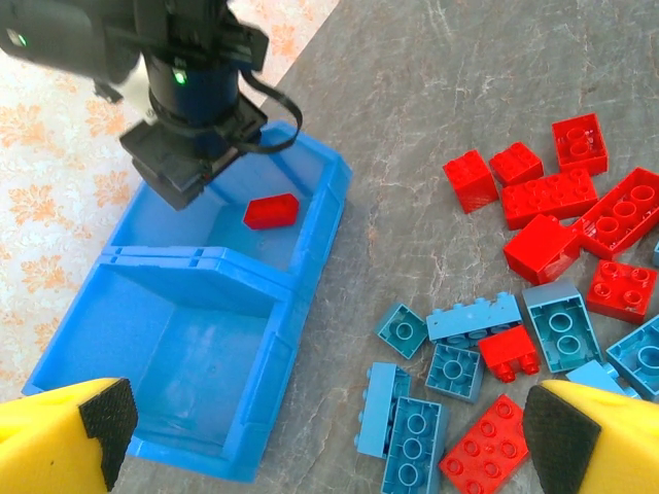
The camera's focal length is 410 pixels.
> If this photo were printed on thin paper and viewed from the printed side, on which side would the red lego at pixel 486,457 be: left or right?
right
> Ranking the objects by how close they appear to the image's bottom edge, closest first, does the small teal brick at pixel 456,367 rank above the red lego at pixel 486,457?
no
> If the gripper's shell got scuffed by the red lego at pixel 486,457, which side, left or right in the camera's view, would the scuff most likely be on?
right
